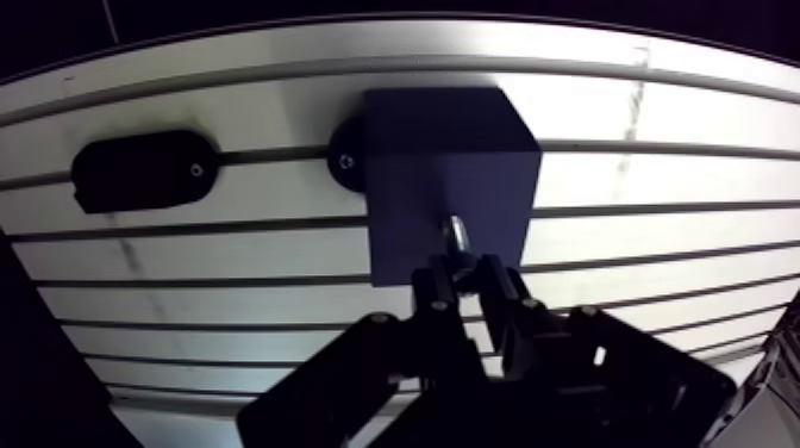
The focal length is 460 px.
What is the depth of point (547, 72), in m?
0.23
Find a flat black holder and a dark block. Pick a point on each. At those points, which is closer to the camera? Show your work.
Flat black holder: pixel (143, 168), depth ~ 24.3 cm
Dark block: pixel (447, 143), depth ~ 18.9 cm
Depths: 18.9 < 24.3
Answer: dark block
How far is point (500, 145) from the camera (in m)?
0.19
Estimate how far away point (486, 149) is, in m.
0.18
